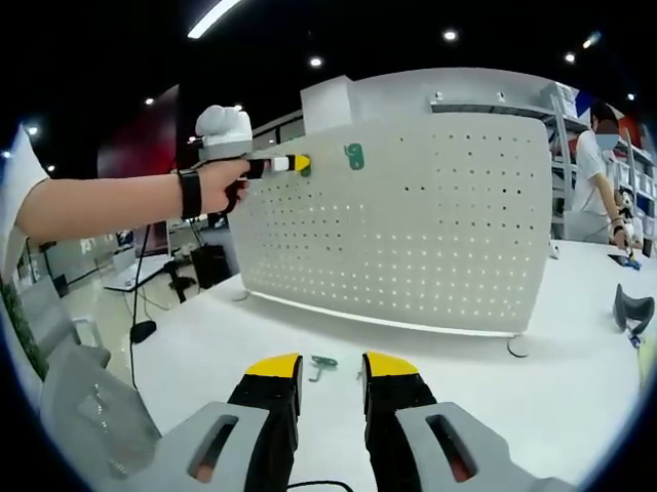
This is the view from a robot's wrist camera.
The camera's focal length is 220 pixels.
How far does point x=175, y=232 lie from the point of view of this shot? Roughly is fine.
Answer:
roughly 405cm
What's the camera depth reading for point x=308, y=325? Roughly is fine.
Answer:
roughly 44cm
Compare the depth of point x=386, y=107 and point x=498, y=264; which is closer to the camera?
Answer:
point x=498, y=264
